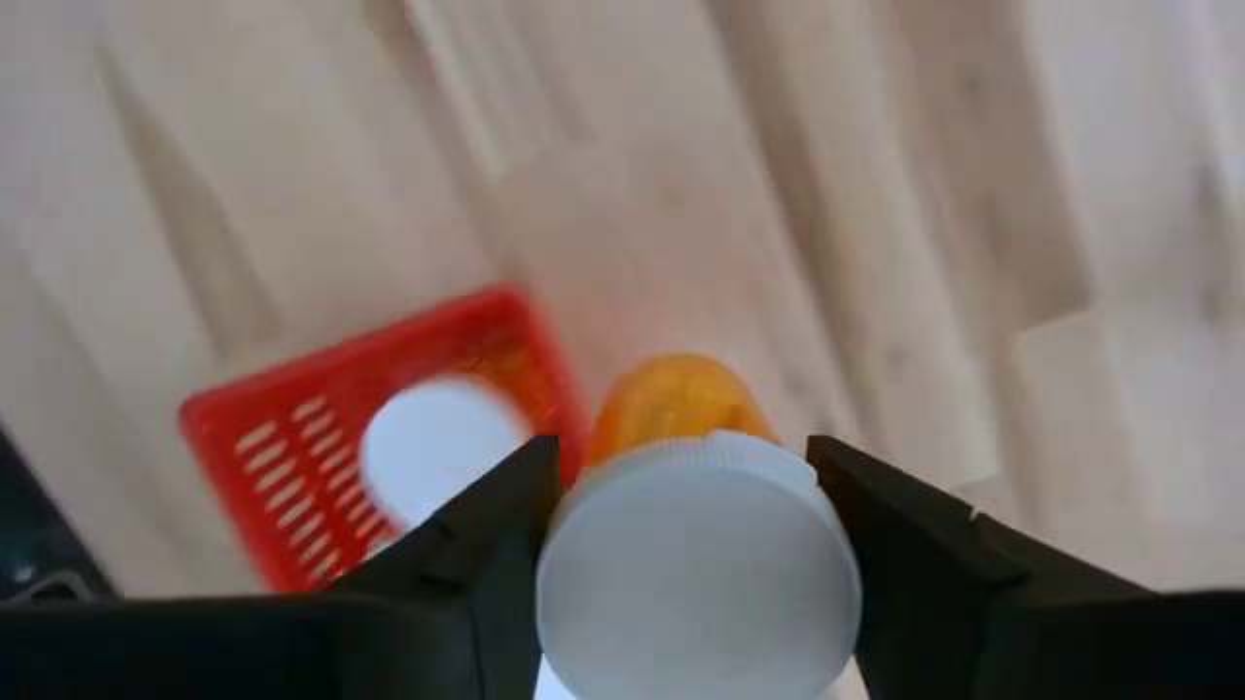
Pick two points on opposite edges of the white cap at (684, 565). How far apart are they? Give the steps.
True span ≈ 3.9 cm
Endpoints: (539, 565), (854, 565)
Span in pixels = 854 - 539 = 315 px
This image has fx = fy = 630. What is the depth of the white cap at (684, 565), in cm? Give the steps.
Depth = focal length * true span / span in pixels = 630 * 3.9 / 315 = 7.8 cm
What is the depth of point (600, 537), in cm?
7.7
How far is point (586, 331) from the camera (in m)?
0.23
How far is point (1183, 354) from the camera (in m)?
0.21
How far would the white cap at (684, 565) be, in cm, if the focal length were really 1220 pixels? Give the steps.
Depth = focal length * true span / span in pixels = 1220 * 3.9 / 315 = 15.1 cm
